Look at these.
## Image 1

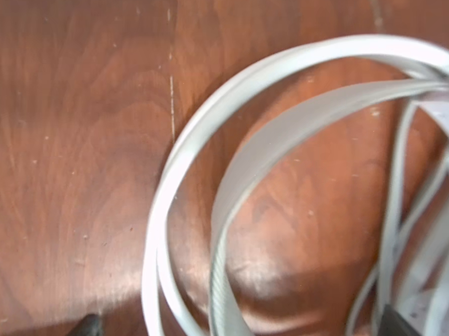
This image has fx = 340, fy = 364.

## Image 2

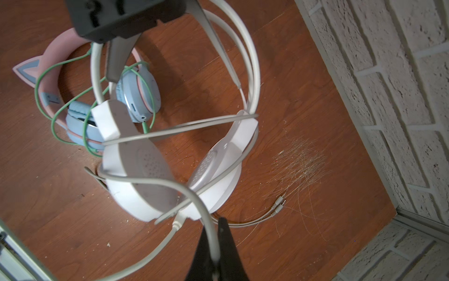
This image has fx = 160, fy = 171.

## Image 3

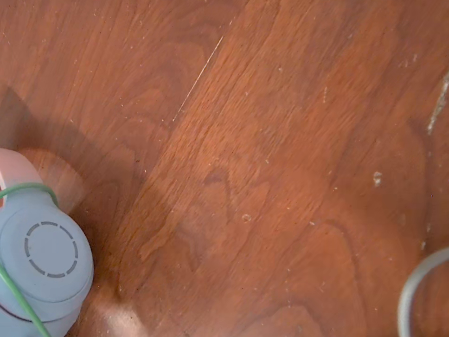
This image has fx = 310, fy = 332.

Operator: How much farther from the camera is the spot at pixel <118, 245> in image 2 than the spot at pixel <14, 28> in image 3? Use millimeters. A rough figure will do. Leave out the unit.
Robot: 63
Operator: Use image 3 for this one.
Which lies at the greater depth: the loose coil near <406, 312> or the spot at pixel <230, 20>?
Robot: spot at pixel <230, 20>
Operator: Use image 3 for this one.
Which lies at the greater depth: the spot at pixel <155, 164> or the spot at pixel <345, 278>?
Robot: spot at pixel <155, 164>
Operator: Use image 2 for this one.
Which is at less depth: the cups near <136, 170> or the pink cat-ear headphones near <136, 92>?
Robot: cups
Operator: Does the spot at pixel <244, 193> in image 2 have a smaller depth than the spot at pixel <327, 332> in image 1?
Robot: no
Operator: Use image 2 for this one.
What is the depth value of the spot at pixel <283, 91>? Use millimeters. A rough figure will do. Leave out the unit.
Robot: 361
